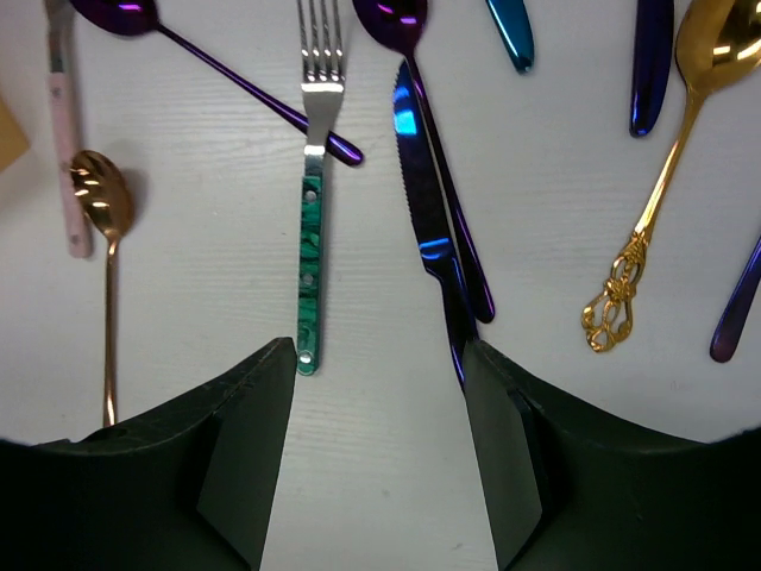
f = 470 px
### Which one's closer to my fingers, the purple spoon handle seen at (341, 149) or the teal-handled fork?
the purple spoon handle

### Is the dark purple knife seen at (654, 36) rightward of where the gripper currently is? Answer yes or no.
yes

### sideways offset the gold spoon seen at (719, 32) vs gripper
15.5cm right

### Tell me whether the jaws would still fall short of the dark purple knife seen at (654, 36) once pushed 36cm along their axis. Answer yes or no.
no

